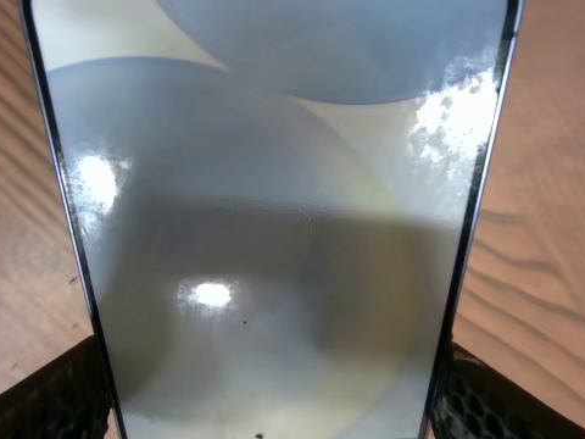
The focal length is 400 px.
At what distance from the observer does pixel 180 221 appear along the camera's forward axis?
73 mm

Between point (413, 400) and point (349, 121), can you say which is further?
point (413, 400)

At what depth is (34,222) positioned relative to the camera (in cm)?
15.5

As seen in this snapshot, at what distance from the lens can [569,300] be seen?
0.187 meters

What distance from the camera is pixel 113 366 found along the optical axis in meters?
0.085

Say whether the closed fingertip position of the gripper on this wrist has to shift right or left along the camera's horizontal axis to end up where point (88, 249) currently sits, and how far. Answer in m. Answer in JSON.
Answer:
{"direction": "left", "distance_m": 0.035}

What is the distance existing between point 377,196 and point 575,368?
0.649ft

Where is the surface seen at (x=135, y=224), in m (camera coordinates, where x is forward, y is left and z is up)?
(0.073, 0.029, -0.001)

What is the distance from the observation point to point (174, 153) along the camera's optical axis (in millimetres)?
68

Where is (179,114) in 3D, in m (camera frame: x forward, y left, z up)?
(0.066, 0.019, 0.018)

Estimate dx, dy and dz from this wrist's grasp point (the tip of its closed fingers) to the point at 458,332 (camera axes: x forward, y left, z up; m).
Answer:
(0.092, -0.082, -0.019)

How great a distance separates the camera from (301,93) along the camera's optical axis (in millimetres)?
64

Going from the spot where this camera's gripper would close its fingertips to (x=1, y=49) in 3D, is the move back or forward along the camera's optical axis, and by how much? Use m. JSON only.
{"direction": "forward", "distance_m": 0.039}

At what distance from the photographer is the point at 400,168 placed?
0.225ft

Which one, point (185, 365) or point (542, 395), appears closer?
point (185, 365)

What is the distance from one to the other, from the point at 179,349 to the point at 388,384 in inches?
1.78

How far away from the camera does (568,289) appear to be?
0.607 feet

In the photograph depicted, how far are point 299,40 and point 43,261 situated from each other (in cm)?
15.1

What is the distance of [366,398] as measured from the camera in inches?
3.40

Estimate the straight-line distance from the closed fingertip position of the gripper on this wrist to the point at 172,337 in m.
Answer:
0.026

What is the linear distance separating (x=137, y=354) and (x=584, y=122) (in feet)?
0.593

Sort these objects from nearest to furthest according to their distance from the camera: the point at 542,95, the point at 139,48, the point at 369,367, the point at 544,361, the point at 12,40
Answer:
the point at 139,48
the point at 369,367
the point at 12,40
the point at 542,95
the point at 544,361

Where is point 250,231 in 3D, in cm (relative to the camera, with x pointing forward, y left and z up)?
(7.3, 0.8, -0.2)

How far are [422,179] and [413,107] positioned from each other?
0.041 feet

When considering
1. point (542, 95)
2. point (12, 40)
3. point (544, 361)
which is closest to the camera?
point (12, 40)

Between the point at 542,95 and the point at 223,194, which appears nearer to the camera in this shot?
the point at 223,194
